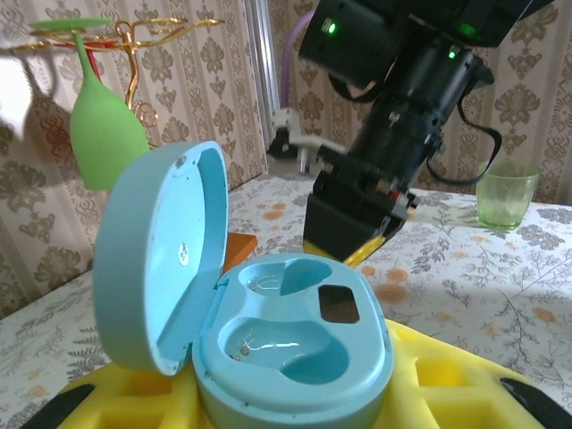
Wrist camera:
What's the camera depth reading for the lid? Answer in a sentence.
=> I'd estimate 7.4 cm.
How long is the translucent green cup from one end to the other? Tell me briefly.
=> About 11.1 cm, I think.
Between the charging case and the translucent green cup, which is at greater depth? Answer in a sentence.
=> The translucent green cup is the farther one.
